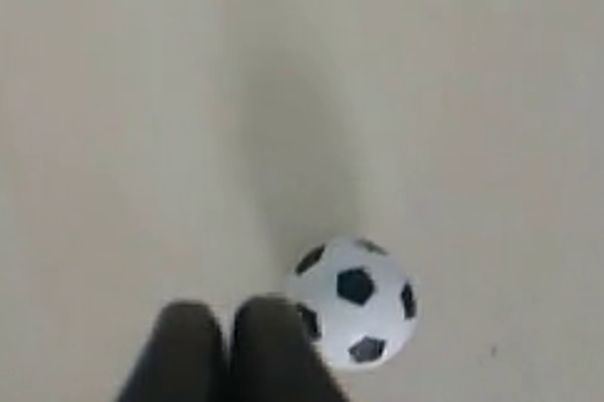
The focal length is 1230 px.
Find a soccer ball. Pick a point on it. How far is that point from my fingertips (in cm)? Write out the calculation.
Where the fingertips would meet: pixel (233, 388), depth ~ 12.0 cm
Soccer ball: pixel (350, 288), depth ~ 32.7 cm
Ahead = object depth - fingertip depth = 32.7 - 12.0 = 20.7 cm
Right of the fingertips ~ 3.0 cm
Down from the fingertips ~ 2.8 cm
Total distance = sqrt(ahead**2 + right**2 + down**2) = sqrt(20.7**2 + 3.0**2 + 2.8**2) = 21.1 cm
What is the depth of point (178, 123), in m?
0.369
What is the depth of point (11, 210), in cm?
35.3
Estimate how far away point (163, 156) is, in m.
0.365
